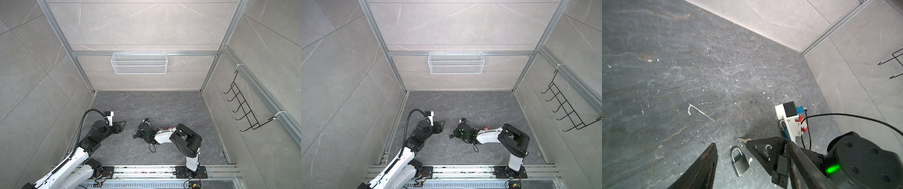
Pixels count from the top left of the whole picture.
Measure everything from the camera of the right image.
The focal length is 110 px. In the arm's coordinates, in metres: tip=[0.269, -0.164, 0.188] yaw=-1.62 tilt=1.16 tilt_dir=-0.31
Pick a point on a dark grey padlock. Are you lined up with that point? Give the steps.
Dark grey padlock: pixel (740, 161)
Spot straight below the gripper: (707, 162)
Gap right in the picture ~ 0.070 m
Gap up in the picture ~ 0.001 m
Picture right, in the arm's axes = (cos(yaw), sin(yaw)) = (cos(-1.62), sin(-1.62)) = (-0.049, -0.999)
Picture up, in the arm's axes = (-sin(yaw), cos(yaw)) = (0.999, -0.049)
Move = gap right * picture right + gap up * picture up = 0.070 * (-0.049, -0.999) + 0.001 * (0.999, -0.049) = (-0.002, -0.070) m
Goal = tip + move = (0.269, -0.164) + (-0.002, -0.070) = (0.267, -0.234) m
Length of the move = sqrt((-0.002)**2 + (-0.070)**2) = 0.070 m
Lined up (within 0.02 m)? 0.070 >= 0.02, so no
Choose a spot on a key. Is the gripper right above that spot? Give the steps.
Key: pixel (743, 140)
Spot straight below the gripper: (707, 162)
Gap right in the picture ~ 0.079 m
Gap up in the picture ~ 0.046 m
Picture right, in the arm's axes = (cos(yaw), sin(yaw)) = (cos(-1.62), sin(-1.62)) = (-0.049, -0.999)
Picture up, in the arm's axes = (-sin(yaw), cos(yaw)) = (0.999, -0.049)
Move = gap right * picture right + gap up * picture up = 0.079 * (-0.049, -0.999) + 0.046 * (0.999, -0.049) = (0.042, -0.081) m
Goal = tip + move = (0.269, -0.164) + (0.042, -0.081) = (0.311, -0.245) m
Length of the move = sqrt(0.042**2 + (-0.081)**2) = 0.091 m
Lined up (within 0.02 m)? 0.091 >= 0.02, so no
